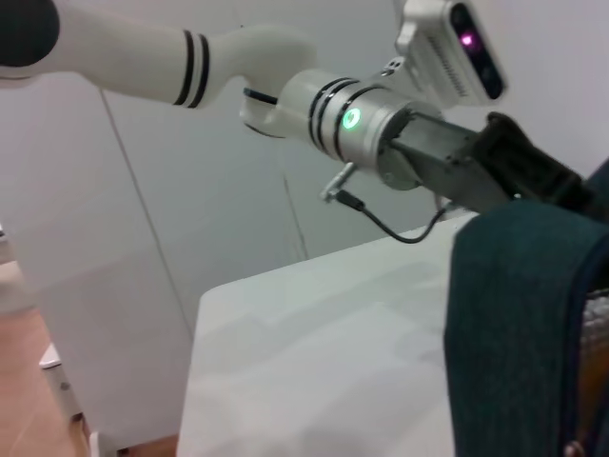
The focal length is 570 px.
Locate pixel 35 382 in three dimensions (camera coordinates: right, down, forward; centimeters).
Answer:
(-117.6, 64.7, 248.7)

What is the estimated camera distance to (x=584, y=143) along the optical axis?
0.805 m

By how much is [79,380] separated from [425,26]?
1566 millimetres

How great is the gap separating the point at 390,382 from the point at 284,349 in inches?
4.91

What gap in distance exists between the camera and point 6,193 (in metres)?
1.487

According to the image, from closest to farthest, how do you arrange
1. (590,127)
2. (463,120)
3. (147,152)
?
(590,127), (463,120), (147,152)

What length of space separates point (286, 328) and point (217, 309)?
12.8 centimetres

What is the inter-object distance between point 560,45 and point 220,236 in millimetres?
1000

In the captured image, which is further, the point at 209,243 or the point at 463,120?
the point at 209,243

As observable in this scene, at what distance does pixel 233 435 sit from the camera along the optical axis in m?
0.419

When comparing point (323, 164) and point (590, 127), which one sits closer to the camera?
point (590, 127)

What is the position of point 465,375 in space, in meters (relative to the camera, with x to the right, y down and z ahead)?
(0.061, 0.057, 0.228)

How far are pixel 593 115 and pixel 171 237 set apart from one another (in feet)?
3.587

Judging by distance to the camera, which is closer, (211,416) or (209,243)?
(211,416)

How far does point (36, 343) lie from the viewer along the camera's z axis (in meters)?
2.950

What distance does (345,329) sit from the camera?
0.541 metres

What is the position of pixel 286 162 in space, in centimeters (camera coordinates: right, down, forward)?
(-6.2, -17.7, 148.4)

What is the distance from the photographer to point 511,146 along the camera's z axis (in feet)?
0.917

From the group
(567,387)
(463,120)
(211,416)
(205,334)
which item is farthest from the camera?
(463,120)

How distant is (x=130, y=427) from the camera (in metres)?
1.708

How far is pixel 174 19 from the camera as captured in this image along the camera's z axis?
53.95 inches

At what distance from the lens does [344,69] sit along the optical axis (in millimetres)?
1397

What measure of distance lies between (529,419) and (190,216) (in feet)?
4.548
